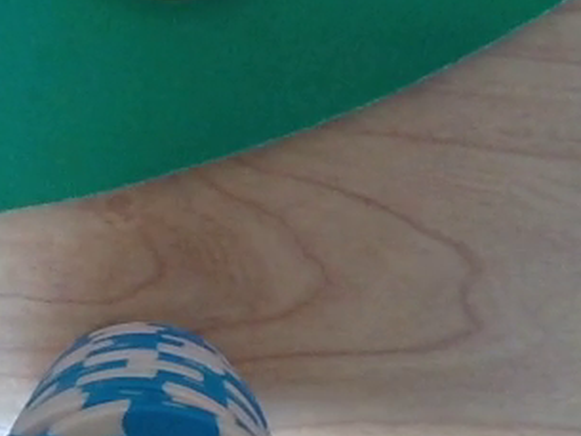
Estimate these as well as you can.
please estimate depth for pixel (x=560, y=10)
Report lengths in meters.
0.135 metres
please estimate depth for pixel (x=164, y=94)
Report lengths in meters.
0.124 metres
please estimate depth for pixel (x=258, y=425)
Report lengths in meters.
0.098 metres
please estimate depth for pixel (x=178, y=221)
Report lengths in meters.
0.129 metres
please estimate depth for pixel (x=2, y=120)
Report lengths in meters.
0.120 metres
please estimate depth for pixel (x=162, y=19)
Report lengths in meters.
0.122 metres
